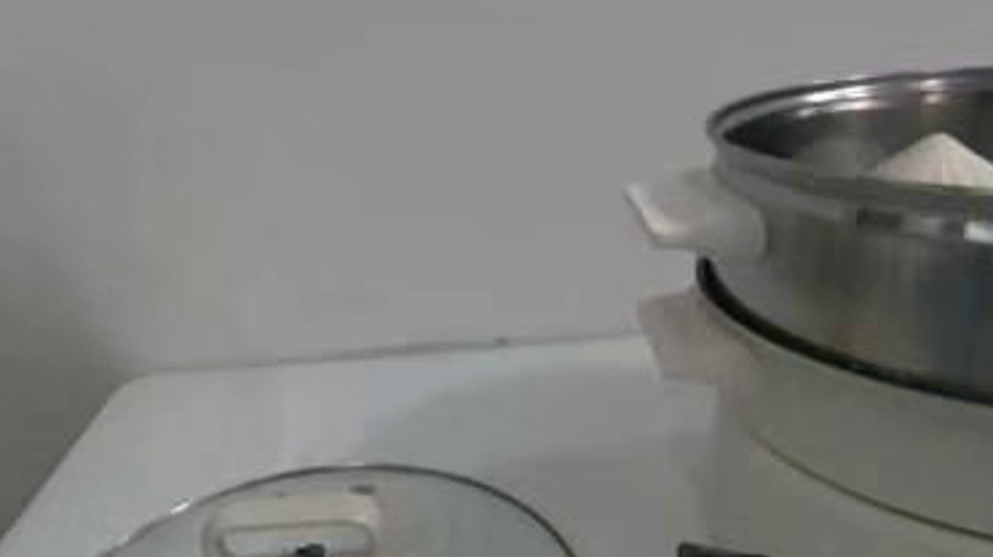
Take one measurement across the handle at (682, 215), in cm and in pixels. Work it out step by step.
Actual size ≈ 5.2 cm
Edge pixels: (638, 215), (761, 215)
Size in pixels = 761 − 638 = 123 px
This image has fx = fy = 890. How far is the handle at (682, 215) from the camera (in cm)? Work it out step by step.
Depth = focal length × actual size / size in pixels = 890 × 5.2 / 123 = 37.6 cm
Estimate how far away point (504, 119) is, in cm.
67.6
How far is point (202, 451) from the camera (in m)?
0.626
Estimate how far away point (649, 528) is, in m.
0.501
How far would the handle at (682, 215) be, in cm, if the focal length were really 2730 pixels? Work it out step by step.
Depth = focal length × actual size / size in pixels = 2730 × 5.2 / 123 = 115.4 cm
